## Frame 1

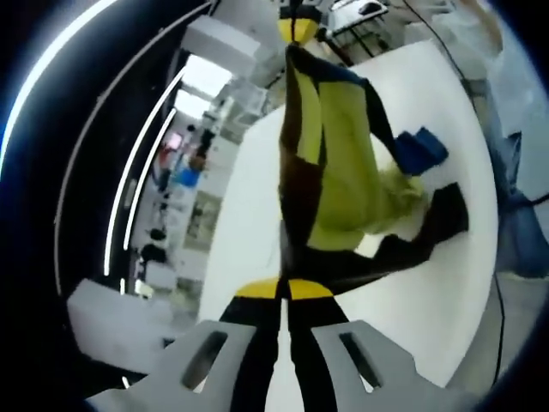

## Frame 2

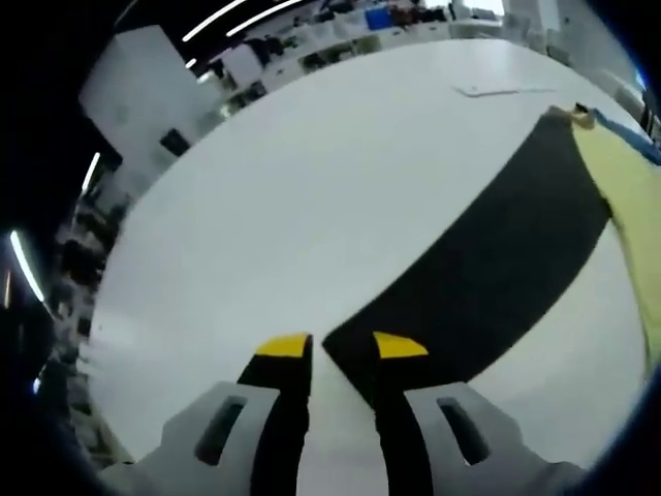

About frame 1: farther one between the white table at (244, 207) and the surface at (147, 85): the surface at (147, 85)
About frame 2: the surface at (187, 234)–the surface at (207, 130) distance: 235 centimetres
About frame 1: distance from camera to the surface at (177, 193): 213 centimetres
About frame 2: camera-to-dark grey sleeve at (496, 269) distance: 13 centimetres
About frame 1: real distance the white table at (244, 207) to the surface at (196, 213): 390 centimetres
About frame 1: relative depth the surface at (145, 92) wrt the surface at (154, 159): -161 centimetres
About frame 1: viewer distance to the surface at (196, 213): 418 centimetres
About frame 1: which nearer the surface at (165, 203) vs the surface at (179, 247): the surface at (179, 247)
